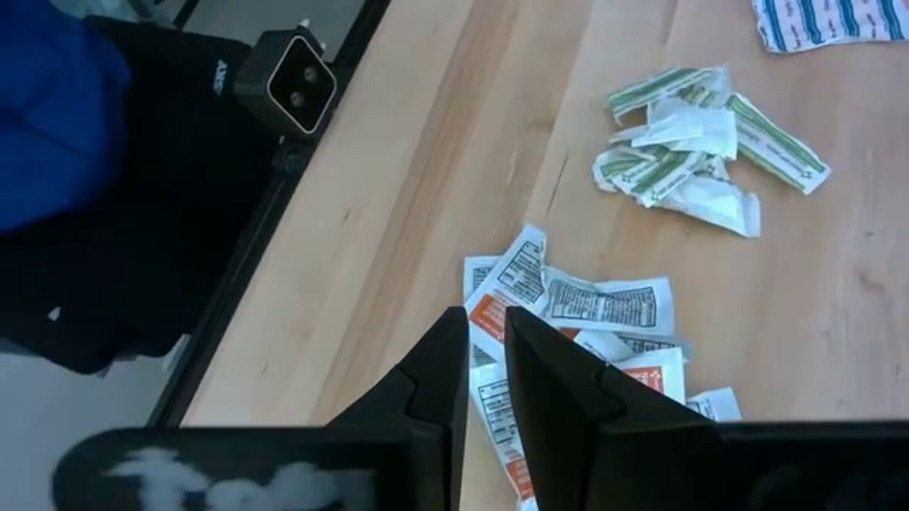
Question: If the white packet near (715, 403) were stacked directly on top of the orange-printed packet near (509, 288), which way would the white packet near (715, 403) have to shift sideways in the image: left or right?
Answer: left

Question: When shrinking the frame from the left edge only, which survives the crop longest, the white packet near (715, 403) or the orange-printed packet near (509, 288)?
Answer: the white packet

Question: Cropping slivers off the image's upper edge, which object is lost sooner, the white packet near (715, 403) or the orange-printed packet near (509, 288)?
Answer: the orange-printed packet

